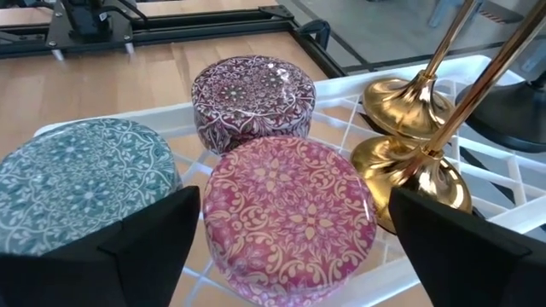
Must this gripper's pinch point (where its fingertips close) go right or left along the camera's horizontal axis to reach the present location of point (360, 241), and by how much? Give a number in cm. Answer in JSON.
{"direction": "right", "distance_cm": 1.8}

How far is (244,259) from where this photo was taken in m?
0.083

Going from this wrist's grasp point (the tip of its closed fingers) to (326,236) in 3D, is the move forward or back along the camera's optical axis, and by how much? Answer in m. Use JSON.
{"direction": "back", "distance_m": 0.023}

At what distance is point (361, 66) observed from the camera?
2.181m

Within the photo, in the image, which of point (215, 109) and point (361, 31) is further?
point (361, 31)

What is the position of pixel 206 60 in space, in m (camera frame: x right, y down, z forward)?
(-0.115, -0.162, 0.480)

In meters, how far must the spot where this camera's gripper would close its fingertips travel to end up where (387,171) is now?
0.062

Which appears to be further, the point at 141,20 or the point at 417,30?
the point at 417,30

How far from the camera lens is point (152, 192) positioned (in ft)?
0.301

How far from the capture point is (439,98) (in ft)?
0.651

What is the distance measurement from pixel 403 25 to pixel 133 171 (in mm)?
3294

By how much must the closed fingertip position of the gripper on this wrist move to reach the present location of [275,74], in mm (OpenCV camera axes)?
(-9, -58, 31)

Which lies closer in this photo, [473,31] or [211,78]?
[211,78]

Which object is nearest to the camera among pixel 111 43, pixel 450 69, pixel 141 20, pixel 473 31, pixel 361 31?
pixel 450 69

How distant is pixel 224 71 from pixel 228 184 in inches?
2.73

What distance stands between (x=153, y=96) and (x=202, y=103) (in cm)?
31.9

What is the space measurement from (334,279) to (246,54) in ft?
1.579

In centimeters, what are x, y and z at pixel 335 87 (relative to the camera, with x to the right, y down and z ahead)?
(4.6, -4.7, 20.0)

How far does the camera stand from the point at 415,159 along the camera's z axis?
5.49 inches

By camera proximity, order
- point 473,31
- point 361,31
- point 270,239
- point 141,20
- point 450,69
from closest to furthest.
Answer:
1. point 270,239
2. point 450,69
3. point 141,20
4. point 361,31
5. point 473,31

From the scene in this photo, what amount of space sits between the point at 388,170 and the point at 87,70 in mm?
475

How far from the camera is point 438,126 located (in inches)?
6.92

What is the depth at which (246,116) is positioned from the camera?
0.388 ft

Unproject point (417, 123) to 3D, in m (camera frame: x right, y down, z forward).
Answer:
(0.093, -0.019, 0.175)

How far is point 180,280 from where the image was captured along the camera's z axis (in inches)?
9.69

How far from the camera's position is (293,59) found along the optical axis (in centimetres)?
51.0

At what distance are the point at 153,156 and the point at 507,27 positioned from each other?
4062 mm
